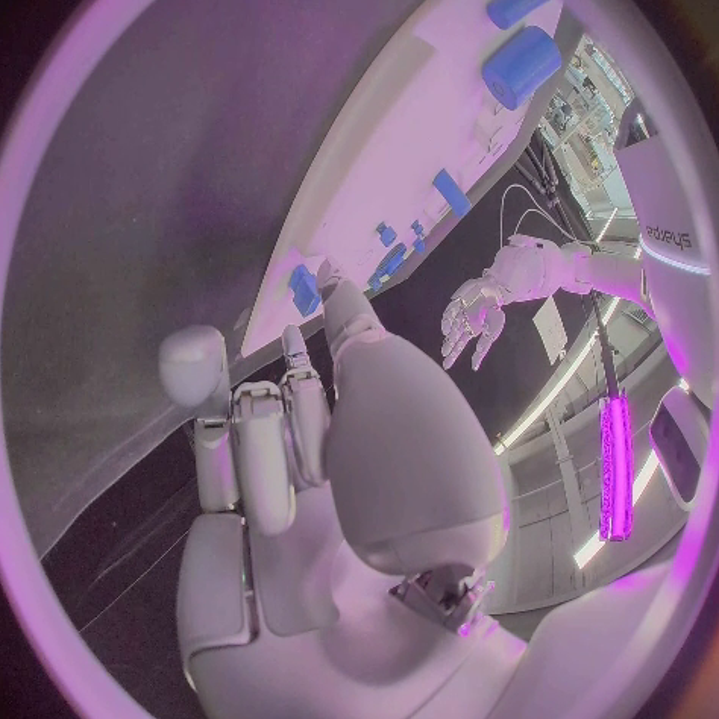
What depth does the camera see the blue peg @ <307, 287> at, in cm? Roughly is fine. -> Depth: 13 centimetres.
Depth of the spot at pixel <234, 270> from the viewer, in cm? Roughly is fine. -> The camera is 10 centimetres from the spot at pixel <234, 270>.
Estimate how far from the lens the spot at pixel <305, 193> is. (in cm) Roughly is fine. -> 9 centimetres from the camera.
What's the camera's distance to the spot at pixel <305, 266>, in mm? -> It's about 139 millimetres away.
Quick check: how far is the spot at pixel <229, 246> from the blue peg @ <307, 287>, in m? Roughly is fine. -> 0.06 metres or so.
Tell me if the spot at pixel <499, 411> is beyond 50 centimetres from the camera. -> yes
